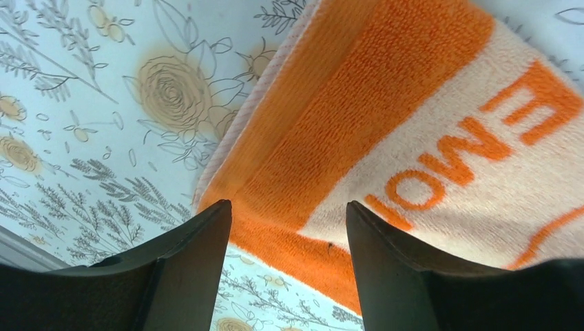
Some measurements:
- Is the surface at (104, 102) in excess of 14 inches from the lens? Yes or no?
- no
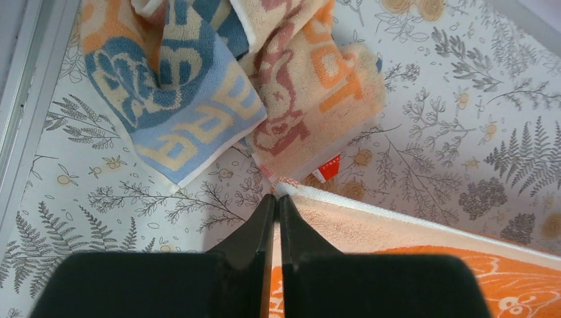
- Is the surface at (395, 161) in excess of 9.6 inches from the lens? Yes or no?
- yes
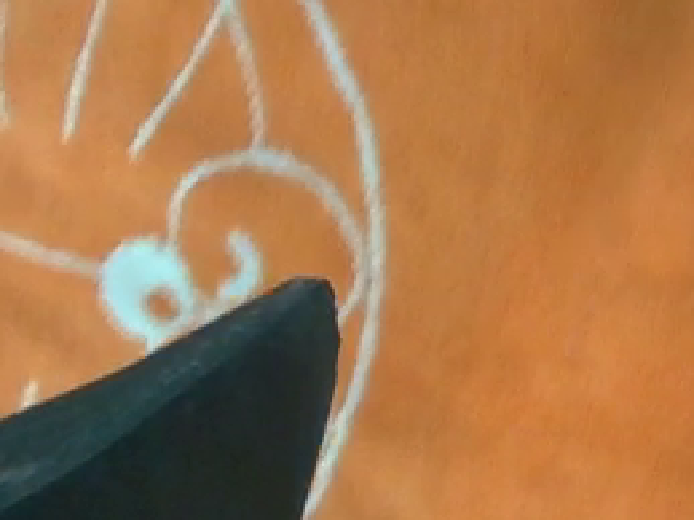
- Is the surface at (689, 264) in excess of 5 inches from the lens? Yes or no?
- yes
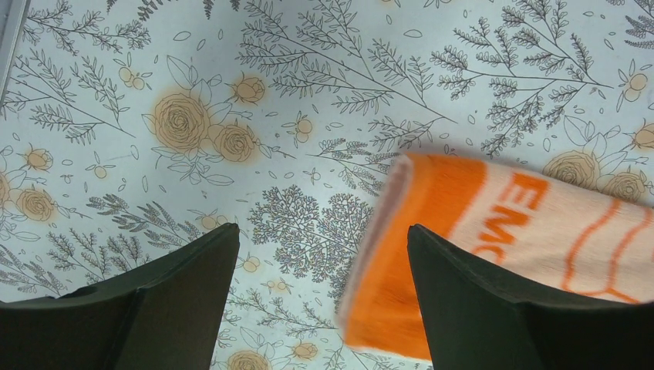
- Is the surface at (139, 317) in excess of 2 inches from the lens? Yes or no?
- yes
